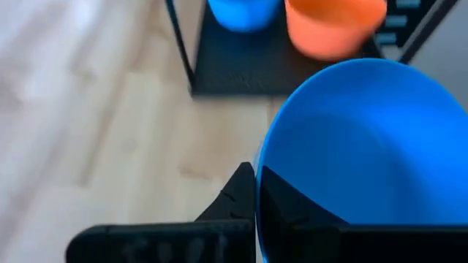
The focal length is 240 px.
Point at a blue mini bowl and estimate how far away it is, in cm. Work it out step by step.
Position in the image: (244, 15)
Endpoints: (214, 16), (274, 16)
Apparent size = 274 - 214 = 60 px
True size ≈ 8.6 cm
Distance from the camera = focal length × true size / apparent size = 240 × 8.6 / 60 = 34.4 cm
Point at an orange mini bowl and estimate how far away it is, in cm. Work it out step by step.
Position in the image: (322, 42)
Endpoints: (288, 30), (374, 30)
Apparent size = 374 - 288 = 86 px
True size ≈ 9.9 cm
Distance from the camera = focal length × true size / apparent size = 240 × 9.9 / 86 = 27.6 cm
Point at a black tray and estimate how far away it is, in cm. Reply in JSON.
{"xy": [251, 64], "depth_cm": 31.3}
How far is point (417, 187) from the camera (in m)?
0.141
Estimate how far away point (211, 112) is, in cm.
27.4
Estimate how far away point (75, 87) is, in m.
0.298
